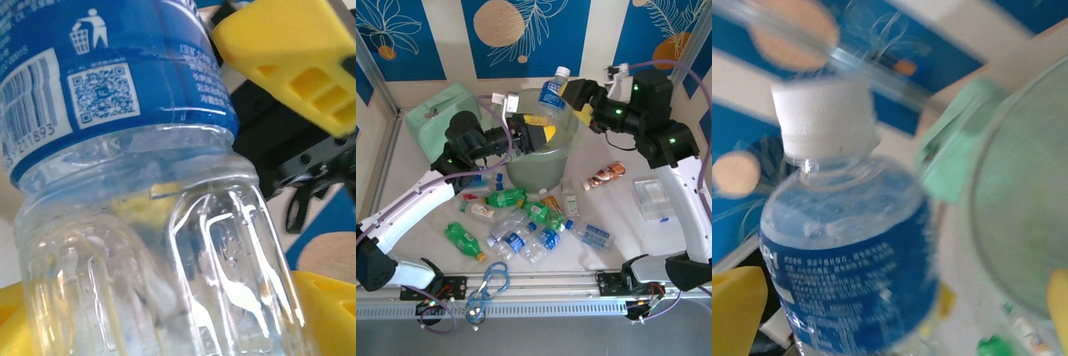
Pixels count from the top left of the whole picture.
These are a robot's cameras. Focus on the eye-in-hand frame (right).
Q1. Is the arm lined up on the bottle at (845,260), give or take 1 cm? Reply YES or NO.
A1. NO.

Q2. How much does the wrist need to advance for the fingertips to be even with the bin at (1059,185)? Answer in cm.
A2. About 28.9 cm.

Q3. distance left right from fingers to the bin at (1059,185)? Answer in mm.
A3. Right 214 mm.

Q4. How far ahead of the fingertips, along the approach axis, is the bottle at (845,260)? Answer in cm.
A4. About 1.5 cm.

